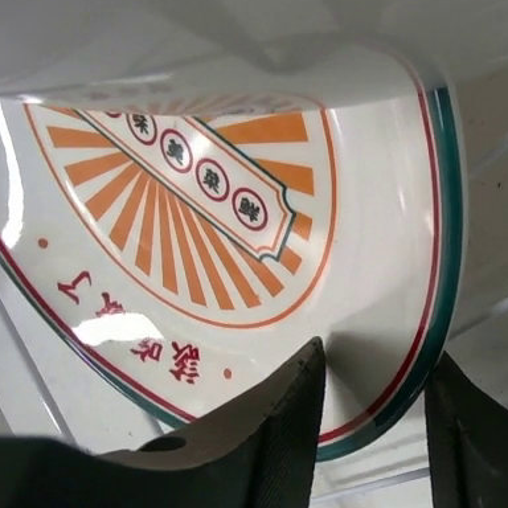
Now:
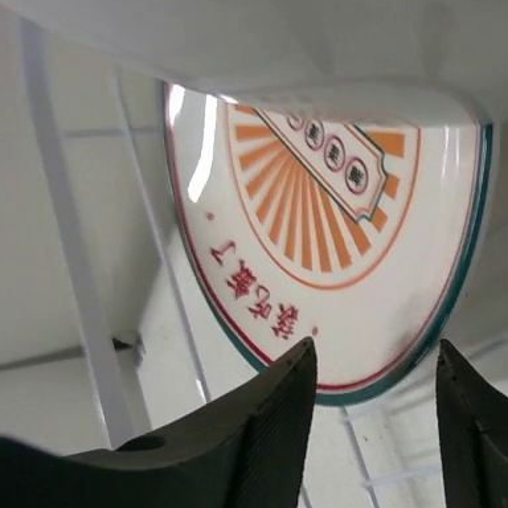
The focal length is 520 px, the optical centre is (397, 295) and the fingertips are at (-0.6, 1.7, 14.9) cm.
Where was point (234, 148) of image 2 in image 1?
[53, 155]
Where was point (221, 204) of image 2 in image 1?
[55, 226]
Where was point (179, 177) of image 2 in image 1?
out of view
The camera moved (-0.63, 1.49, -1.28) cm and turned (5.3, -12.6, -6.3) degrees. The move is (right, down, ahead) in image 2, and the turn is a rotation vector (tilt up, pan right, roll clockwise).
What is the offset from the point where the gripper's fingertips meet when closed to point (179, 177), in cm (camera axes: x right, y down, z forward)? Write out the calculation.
Same point in image 1: out of view, so can't triangulate
Depth ≈ 22.1 cm
Right of the camera = (x − centre x) × depth / focal length = (179 − 397) × 22.1 / 520 = -9.3 cm
Down from the camera = (y − centre y) × depth / focal length = (177 − 295) × 22.1 / 520 = -5.0 cm
From the fingertips = (right, down, depth) − fingertips = (-9.3, -5.0, 22.1) − (-0.6, 1.7, 14.9) = (-8.7, -6.7, 7.2) cm
Would closing now pinch that exact spot? no
